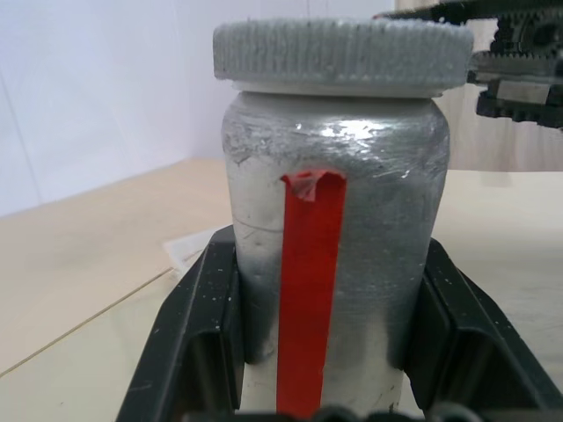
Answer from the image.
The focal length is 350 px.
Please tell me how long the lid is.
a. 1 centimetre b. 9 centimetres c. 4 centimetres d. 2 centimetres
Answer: c
